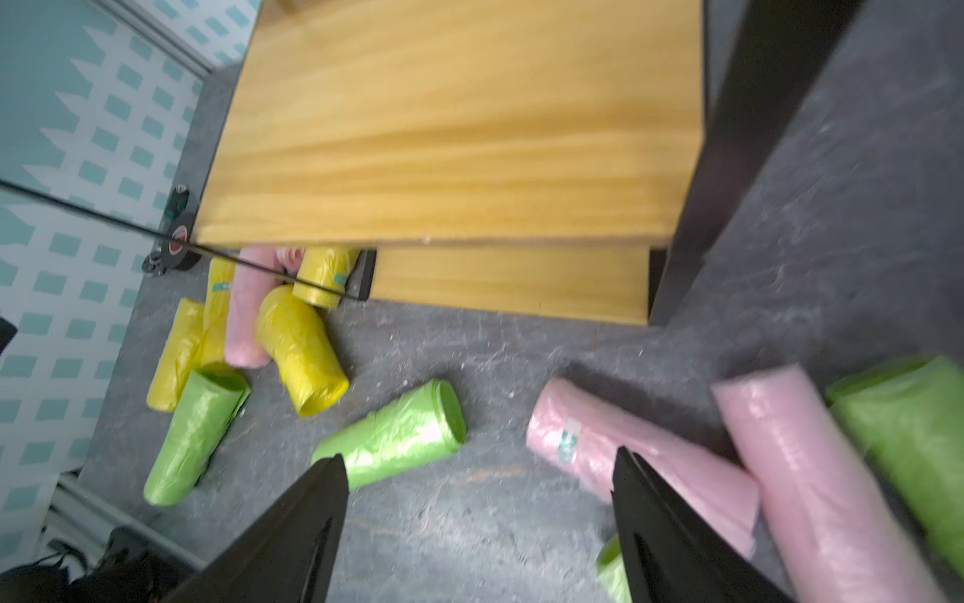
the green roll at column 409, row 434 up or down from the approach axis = down
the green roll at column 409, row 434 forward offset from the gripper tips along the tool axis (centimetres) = 13.8
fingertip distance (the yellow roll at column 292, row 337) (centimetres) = 32.4
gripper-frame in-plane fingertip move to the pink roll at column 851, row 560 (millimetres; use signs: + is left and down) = (-181, +93)
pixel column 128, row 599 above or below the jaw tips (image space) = below
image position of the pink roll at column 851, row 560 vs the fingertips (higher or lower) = lower
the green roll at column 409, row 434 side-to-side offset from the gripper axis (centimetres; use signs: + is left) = +5.5
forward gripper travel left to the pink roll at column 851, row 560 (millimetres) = 31
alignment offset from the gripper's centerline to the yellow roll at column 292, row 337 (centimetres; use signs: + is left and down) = (+19.4, +11.2)
